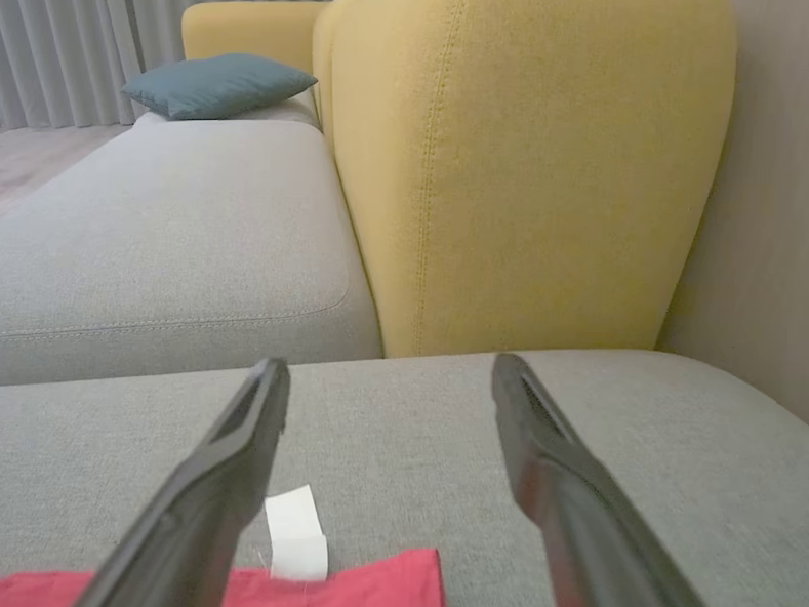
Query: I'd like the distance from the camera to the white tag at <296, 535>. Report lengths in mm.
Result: 251 mm
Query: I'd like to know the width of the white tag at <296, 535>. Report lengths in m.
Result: 0.026 m
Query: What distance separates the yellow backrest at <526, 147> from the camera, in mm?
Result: 425 mm
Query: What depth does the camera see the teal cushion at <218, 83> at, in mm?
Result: 1466 mm
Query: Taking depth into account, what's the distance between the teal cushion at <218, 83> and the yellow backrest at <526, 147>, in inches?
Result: 52.3 in
